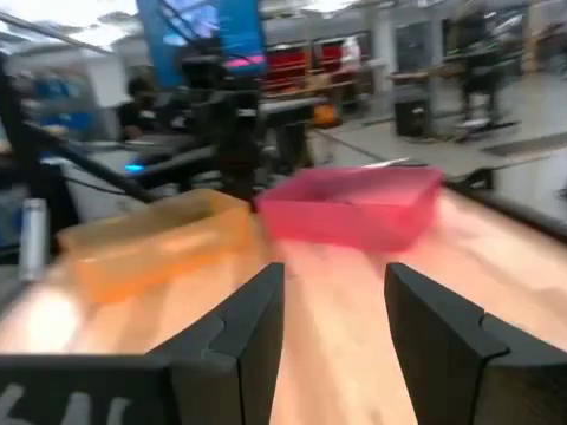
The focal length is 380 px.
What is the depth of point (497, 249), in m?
0.49
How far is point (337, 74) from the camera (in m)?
4.42
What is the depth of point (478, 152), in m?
3.37
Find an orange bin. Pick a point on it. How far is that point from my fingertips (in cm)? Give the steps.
Where the fingertips would meet: at (337, 279), depth ~ 10.9 cm
Orange bin: at (131, 249), depth ~ 51.4 cm
Forward = object depth - fingertip depth = 51.4 - 10.9 = 40.5 cm
Right of the fingertips ~ -24.0 cm
Down from the fingertips ~ 2.9 cm
Distance = sqrt(forward**2 + right**2 + down**2) = sqrt(40.5**2 + (-24.0)**2 + 2.9**2) = 47.2 cm
